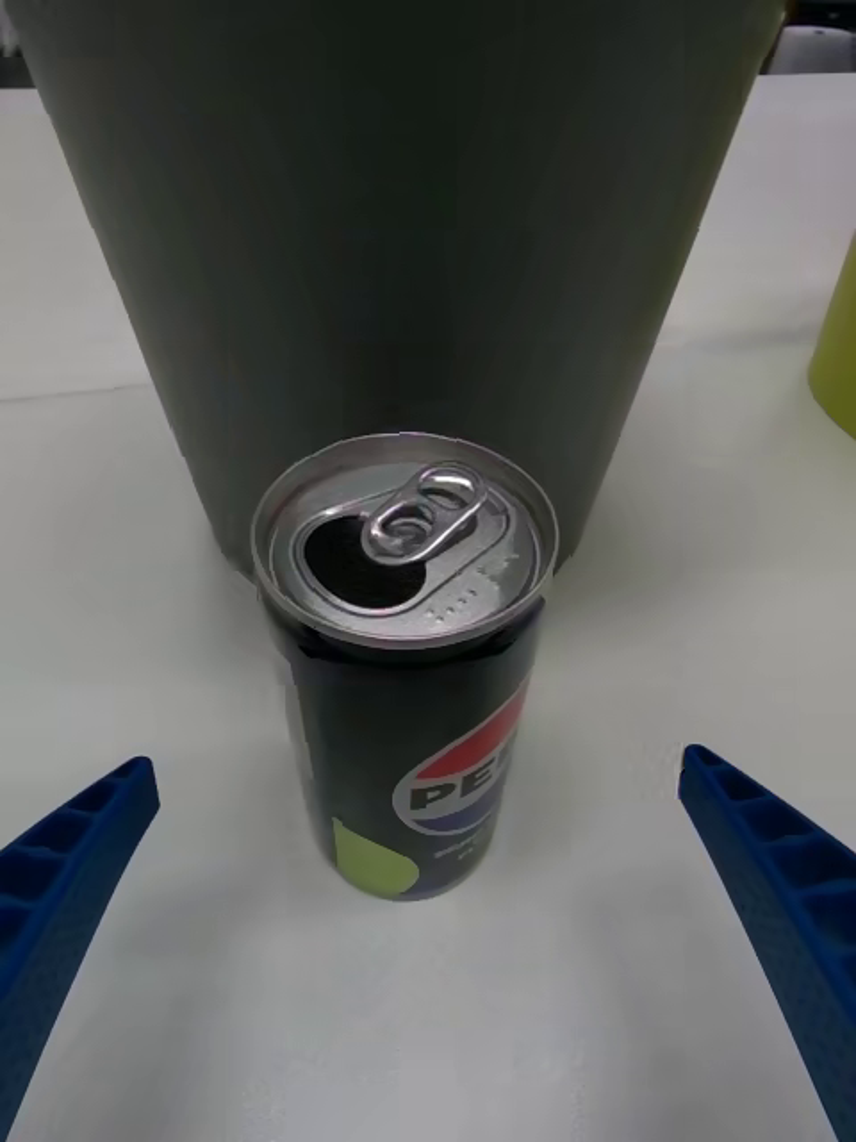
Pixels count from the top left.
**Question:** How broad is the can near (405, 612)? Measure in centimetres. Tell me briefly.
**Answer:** Best guess: 4.6 cm.

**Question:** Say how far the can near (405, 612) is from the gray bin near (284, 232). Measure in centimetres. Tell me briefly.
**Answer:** 8.5 cm

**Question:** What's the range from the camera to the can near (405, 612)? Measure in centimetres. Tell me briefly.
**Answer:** It's roughly 11.1 cm from the lens.

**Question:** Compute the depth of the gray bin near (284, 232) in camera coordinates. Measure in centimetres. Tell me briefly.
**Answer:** Looks like 14.1 cm.

